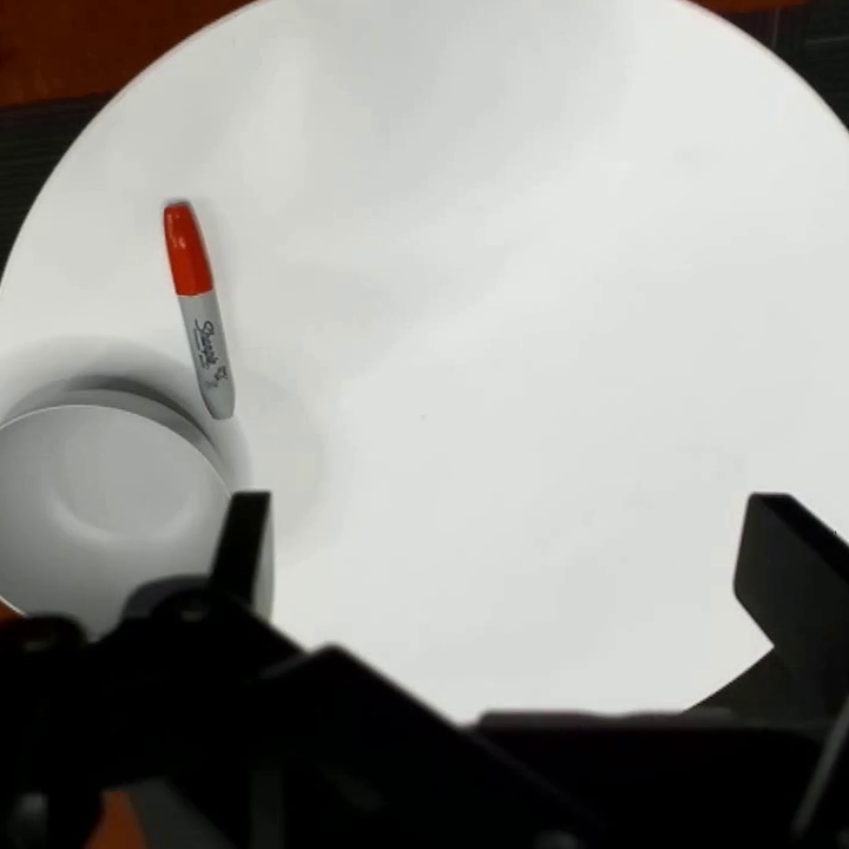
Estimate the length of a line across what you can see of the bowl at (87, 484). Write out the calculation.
Physical size: about 14.0 cm
Opposite edges: (32, 410), (137, 587)
Size in pixels = sqrt((137 - 32)^2 + (587 - 410)^2) = 206 px
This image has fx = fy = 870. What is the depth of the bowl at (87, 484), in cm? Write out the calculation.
Depth = focal length * physical size / size in pixels = 870 * 14.0 / 206 = 59.1 cm
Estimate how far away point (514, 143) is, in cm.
48.7
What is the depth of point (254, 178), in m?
0.49
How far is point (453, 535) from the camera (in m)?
0.62
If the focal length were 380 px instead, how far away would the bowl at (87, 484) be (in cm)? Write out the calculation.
Depth = focal length * physical size / size in pixels = 380 * 14.0 / 206 = 25.8 cm
